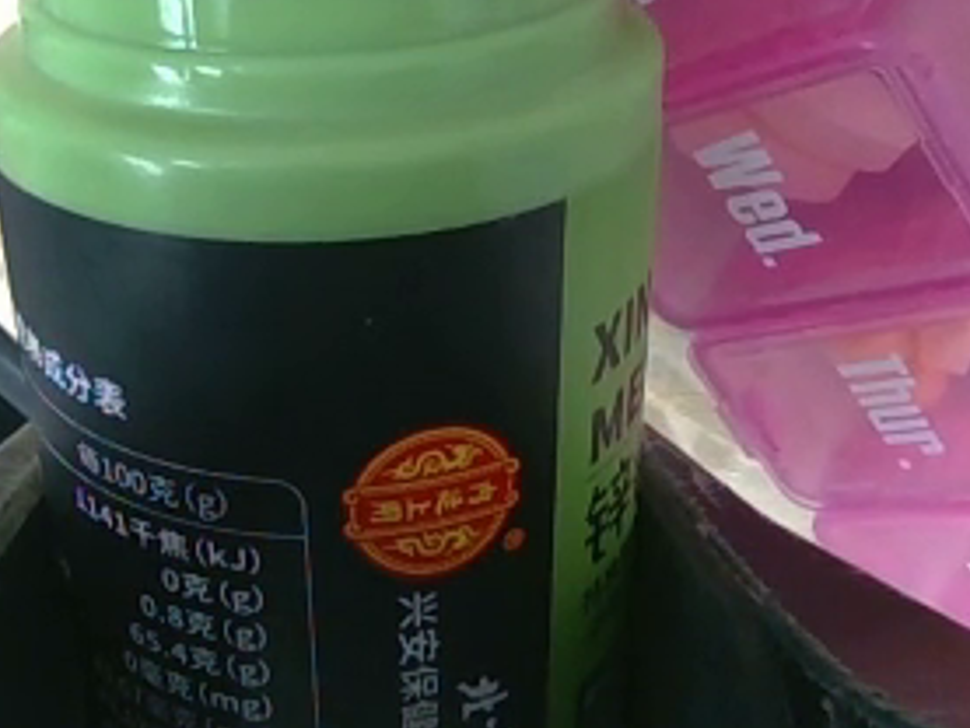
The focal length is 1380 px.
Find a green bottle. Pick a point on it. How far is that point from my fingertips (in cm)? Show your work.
Where the fingertips would meet: pixel (354, 436), depth ≈ 14.9 cm
Green bottle: pixel (320, 110), depth ≈ 8.1 cm
Ahead = object depth - fingertip depth = 8.1 - 14.9 = -6.8 cm
Right of the fingertips ≈ -0.1 cm
Down from the fingertips ≈ -2.7 cm
Total distance = sqrt(ahead^2 + right^2 + down^2) = sqrt((-6.8)^2 + (-0.1)^2 + (-2.7)^2) = 7.3 cm
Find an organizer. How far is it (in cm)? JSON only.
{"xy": [849, 162], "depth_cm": 12.0}
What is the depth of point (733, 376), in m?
0.15
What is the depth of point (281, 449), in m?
0.09
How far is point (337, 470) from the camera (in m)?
0.09
